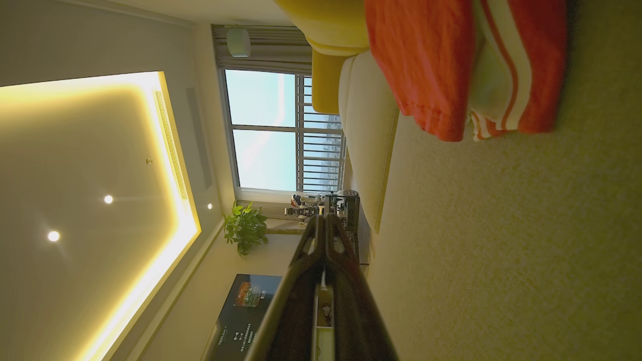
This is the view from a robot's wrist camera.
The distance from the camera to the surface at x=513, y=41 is 12.8 cm.
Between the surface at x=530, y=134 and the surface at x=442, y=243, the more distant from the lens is the surface at x=442, y=243.
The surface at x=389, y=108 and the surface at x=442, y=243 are 46.9 cm apart.
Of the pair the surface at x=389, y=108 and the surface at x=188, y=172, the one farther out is the surface at x=188, y=172.
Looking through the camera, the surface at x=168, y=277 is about 297.9 cm away.
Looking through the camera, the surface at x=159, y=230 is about 295.4 cm away.
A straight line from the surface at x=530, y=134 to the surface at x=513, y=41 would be 5.1 cm long.
